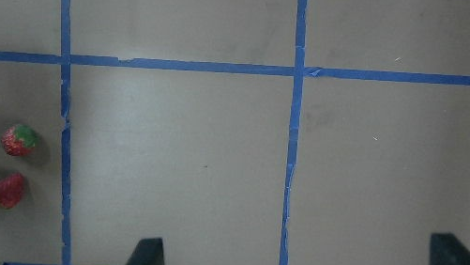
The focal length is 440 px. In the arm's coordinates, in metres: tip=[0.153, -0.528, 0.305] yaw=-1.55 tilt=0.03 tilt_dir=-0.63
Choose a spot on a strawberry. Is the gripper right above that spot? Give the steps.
Strawberry: at (19, 141)
Going straight down, the gripper lands at: (271, 119)
Error right in the image: about -0.255 m
Error up in the image: about -0.011 m
Image right, in the arm's axes = (cos(yaw), sin(yaw)) = (cos(-1.55), sin(-1.55)) = (0.021, -1.000)
Image up, in the arm's axes = (-sin(yaw), cos(yaw)) = (1.000, 0.021)
Move = error right * image right + error up * image up = -0.255 * (0.021, -1.000) + (-0.011) * (1.000, 0.021) = (-0.016, 0.255) m
New position = tip + move = (0.153, -0.528) + (-0.016, 0.255) = (0.137, -0.273) m
Distance to move = sqrt((-0.016)^2 + 0.255^2) = 0.256 m
Lined up (within 0.02 m)? 0.256 >= 0.02, so no
